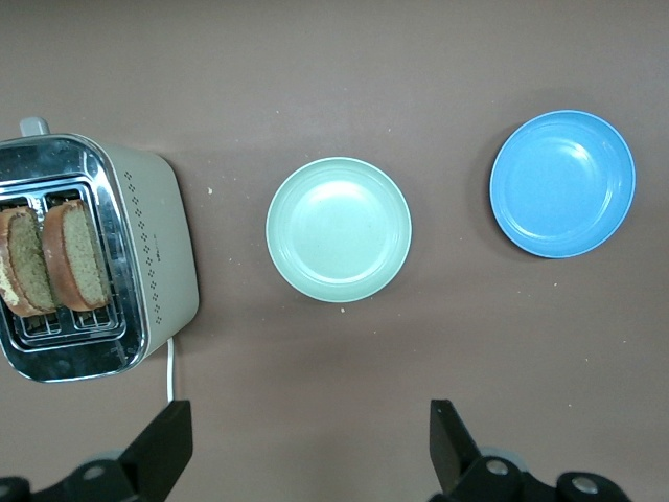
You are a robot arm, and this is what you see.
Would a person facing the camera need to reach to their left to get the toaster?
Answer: no
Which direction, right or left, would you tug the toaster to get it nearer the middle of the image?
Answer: right
